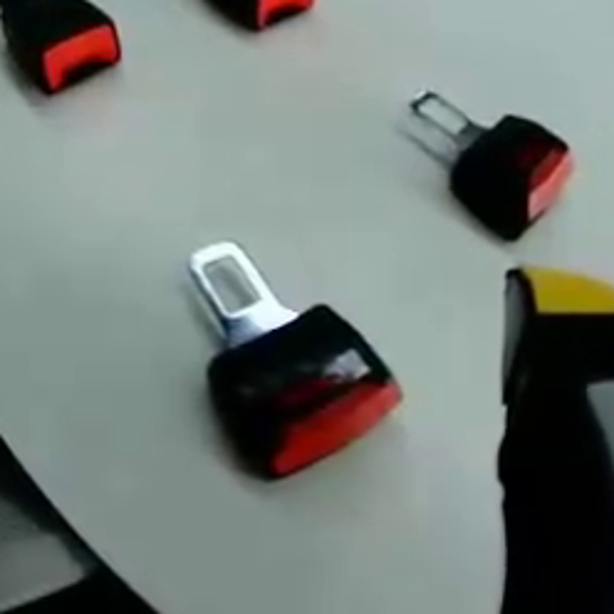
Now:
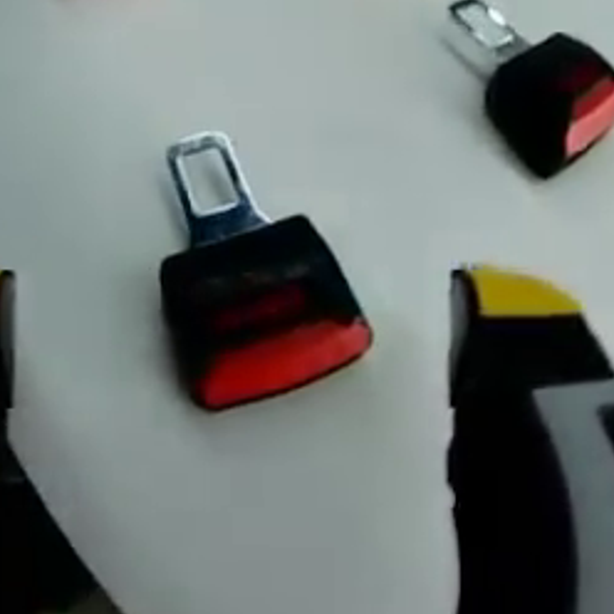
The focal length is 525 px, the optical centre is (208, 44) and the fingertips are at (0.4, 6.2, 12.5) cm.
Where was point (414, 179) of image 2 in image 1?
[401, 258]
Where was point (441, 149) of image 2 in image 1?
[419, 230]
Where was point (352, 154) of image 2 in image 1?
[345, 244]
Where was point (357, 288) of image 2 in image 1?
[383, 355]
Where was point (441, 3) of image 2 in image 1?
[402, 100]
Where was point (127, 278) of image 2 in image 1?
[177, 378]
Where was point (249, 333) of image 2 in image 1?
[301, 408]
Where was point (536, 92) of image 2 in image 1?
[496, 171]
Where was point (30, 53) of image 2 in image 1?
[29, 175]
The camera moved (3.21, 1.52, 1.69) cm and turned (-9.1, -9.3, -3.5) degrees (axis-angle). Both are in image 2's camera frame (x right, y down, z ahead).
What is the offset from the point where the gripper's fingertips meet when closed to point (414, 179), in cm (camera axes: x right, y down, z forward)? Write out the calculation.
Match in image 1: (401, 258)
Lens distortion: too large to triangulate
Depth: about 17.3 cm
Right of the camera: about 7.4 cm
Down from the camera: about 4.8 cm
Offset = (right, down, depth) - fingertips = (7.4, 4.8, 17.3) - (0.4, 6.2, 12.5) = (7.0, -1.4, 4.8) cm
Would closing now pinch that exact spot? no
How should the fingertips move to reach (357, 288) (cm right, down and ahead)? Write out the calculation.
Match in image 1: (383, 355)
Lens distortion: too large to triangulate
Depth: about 14.7 cm
Right of the camera: about 4.7 cm
Down from the camera: about 7.6 cm
Offset = (right, down, depth) - fingertips = (4.7, 7.6, 14.7) - (0.4, 6.2, 12.5) = (4.3, 1.4, 2.2) cm
Would closing now pinch that exact spot? no
